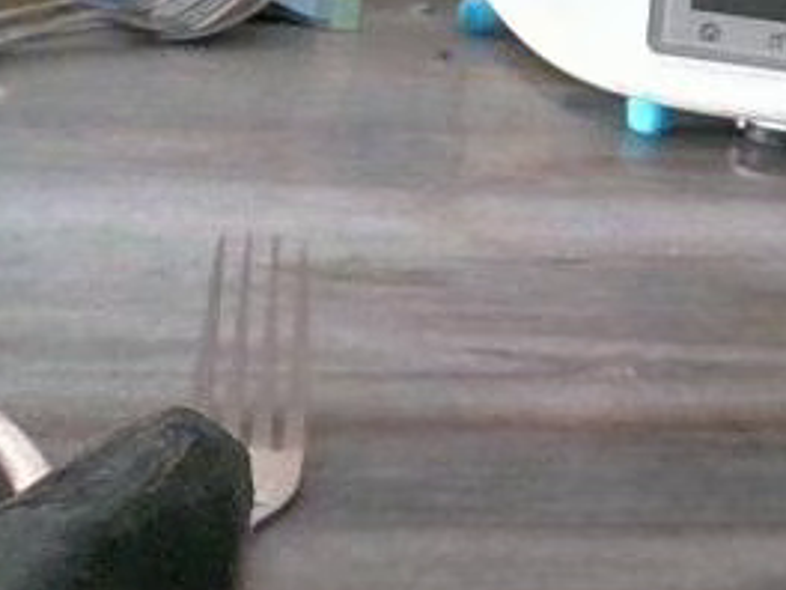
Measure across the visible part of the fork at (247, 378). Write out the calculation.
Actual span ≈ 2.3 cm
Endpoints: (202, 376), (309, 383)
Apparent span = √((309 − 202)² + (383 − 376)²) = 107 px
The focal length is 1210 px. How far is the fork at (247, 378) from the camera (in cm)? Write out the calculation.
Depth = focal length × actual span ÷ apparent span = 1210 × 2.3 ÷ 107 = 26.0 cm
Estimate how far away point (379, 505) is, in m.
0.233
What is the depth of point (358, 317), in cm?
29.8
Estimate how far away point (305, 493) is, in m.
0.233
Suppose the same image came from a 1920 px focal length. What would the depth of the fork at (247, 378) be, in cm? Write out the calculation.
Depth = focal length × actual span ÷ apparent span = 1920 × 2.3 ÷ 107 = 41.3 cm
